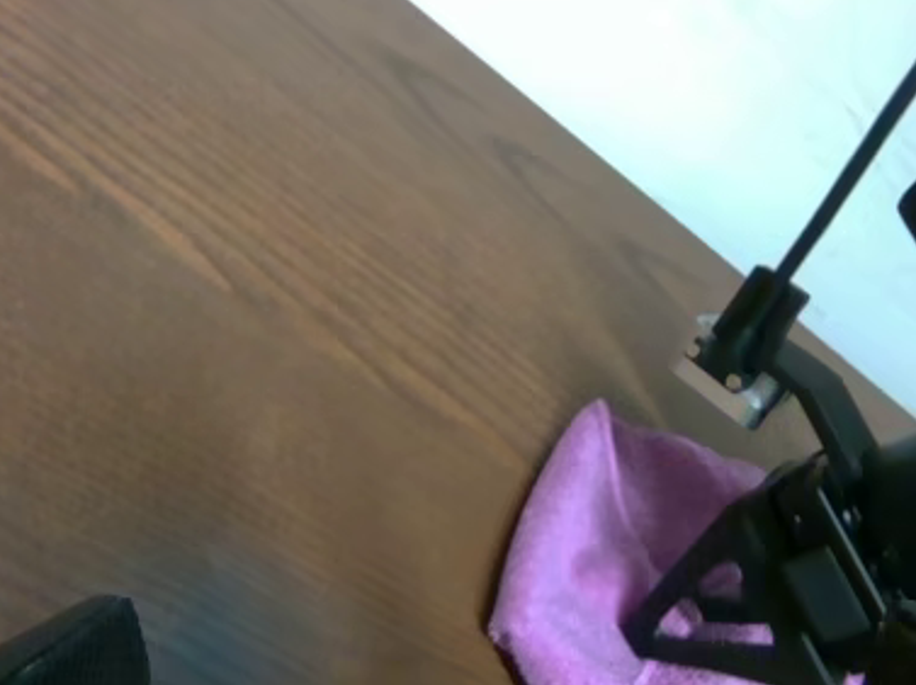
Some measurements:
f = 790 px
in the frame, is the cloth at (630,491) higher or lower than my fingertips The cloth at (630,491) is higher in the frame.
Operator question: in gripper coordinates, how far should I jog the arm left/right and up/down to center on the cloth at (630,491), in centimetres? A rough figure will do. It's 6 centimetres right and 14 centimetres down.
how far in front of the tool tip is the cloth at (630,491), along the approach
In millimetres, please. 231 millimetres in the pointing direction.
